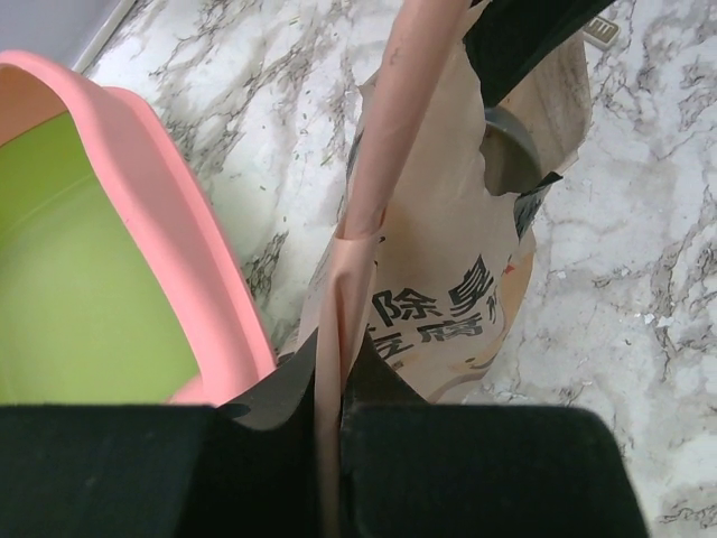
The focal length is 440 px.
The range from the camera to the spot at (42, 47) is 19.3 inches.
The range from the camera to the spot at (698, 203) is 13.3 inches.
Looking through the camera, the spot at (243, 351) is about 10.9 inches away.
